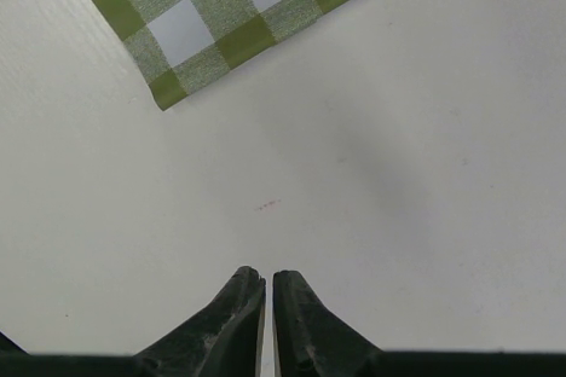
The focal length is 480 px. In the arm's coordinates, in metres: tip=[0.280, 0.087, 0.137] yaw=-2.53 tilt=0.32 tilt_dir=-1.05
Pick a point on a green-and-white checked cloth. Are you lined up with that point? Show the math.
Green-and-white checked cloth: at (196, 1)
Where the gripper would land: (263, 130)
Offset right in the picture ≈ -0.031 m
Offset up in the picture ≈ 0.064 m
Picture right, in the arm's axes = (cos(yaw), sin(yaw)) = (cos(-2.53), sin(-2.53)) = (-0.819, -0.574)
Picture up, in the arm's axes = (-sin(yaw), cos(yaw)) = (0.574, -0.819)
Move = offset right · picture right + offset up · picture up = -0.031 · (-0.819, -0.574) + 0.064 · (0.574, -0.819) = (0.062, -0.035) m
Target = tip + move = (0.280, 0.087) + (0.062, -0.035) = (0.342, 0.052) m
Length of the move = √(0.062² + (-0.035)²) = 0.071 m
Lined up (within 0.02 m)? 0.071 ≥ 0.02, so no
